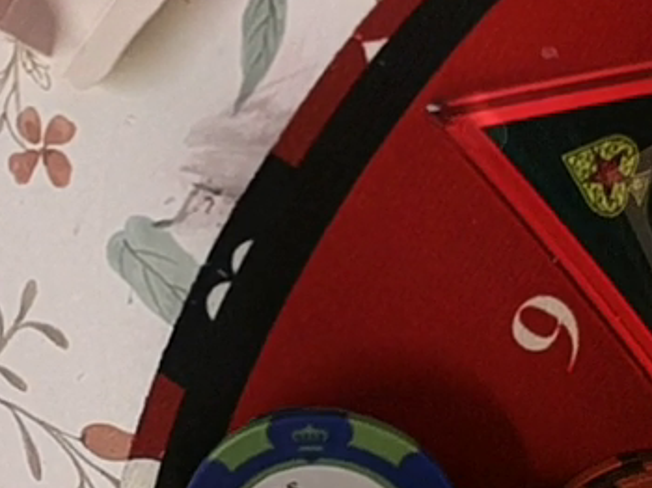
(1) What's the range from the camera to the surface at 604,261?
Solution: 3.6 in.
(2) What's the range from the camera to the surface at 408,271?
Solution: 3.8 in.
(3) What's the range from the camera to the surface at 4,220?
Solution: 4.1 in.
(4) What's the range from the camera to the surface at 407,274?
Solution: 3.8 in.
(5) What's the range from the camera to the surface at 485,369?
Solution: 3.9 in.
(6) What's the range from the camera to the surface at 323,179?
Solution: 3.8 in.
